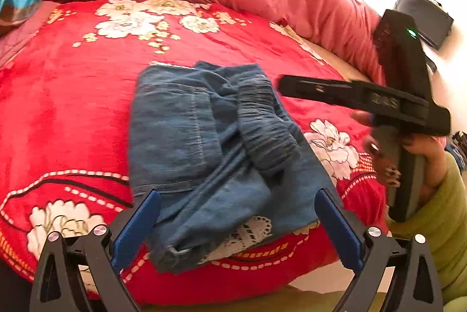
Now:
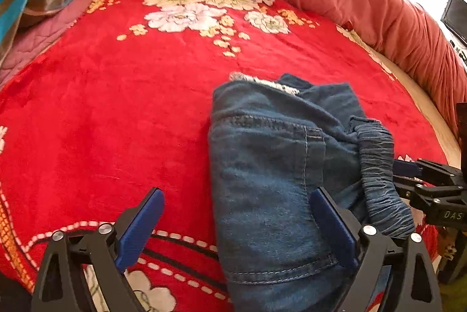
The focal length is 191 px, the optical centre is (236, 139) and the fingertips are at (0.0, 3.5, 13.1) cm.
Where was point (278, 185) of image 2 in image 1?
[166, 125]
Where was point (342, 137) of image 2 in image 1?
[226, 91]
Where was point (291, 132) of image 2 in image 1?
[181, 90]
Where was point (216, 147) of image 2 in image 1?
[131, 109]
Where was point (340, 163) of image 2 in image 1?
[221, 107]
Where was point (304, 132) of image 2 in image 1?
[192, 90]
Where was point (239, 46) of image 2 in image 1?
[169, 45]
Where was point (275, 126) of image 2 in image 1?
[169, 87]
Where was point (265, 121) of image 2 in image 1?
[162, 85]
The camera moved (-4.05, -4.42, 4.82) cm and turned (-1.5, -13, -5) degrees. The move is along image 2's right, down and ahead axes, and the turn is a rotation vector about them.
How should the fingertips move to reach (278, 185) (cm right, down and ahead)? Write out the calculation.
Match in image 1: (166, 125)
Lens distortion: small
Corrected for the turn = (166, 125) rotated by (1.5, 13, 5) degrees = (214, 117)
Shift in y = 117 - 185 = -68 px
Pixels from centre = 117 - 139 = -22 px
Depth = (focal length · move down - pixels from centre · move ahead) / shift = (191 · (-4.42) - (-22) · 4.82) / (-68) = (-844.22 - (-106.04)) / (-68) = -738.18 / (-68) = 10.9 cm
Right of the camera = (x - centre x) · depth / focal length = (278 - 236) · 10.9 / 191 = 2.4 cm
Down from the camera = (y - centre y) · depth / focal length = (185 - 139) · 10.9 / 191 = 2.6 cm
Offset = (right, down, depth) - fingertips = (2.4, 2.6, 10.9) - (0.0, 3.5, 13.1) = (2.4, -0.9, -2.2) cm
Between the fingers? maybe
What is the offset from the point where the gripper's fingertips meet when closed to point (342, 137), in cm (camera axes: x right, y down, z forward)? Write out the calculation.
Match in image 1: (226, 91)
Lens distortion: too large to triangulate
Depth ≈ 13.4 cm
Right of the camera ≈ 8.3 cm
Down from the camera ≈ -0.2 cm
Offset = (right, down, depth) - fingertips = (8.3, -0.2, 13.4) - (0.0, 3.5, 13.1) = (8.3, -3.7, 0.3) cm
Between the fingers? no
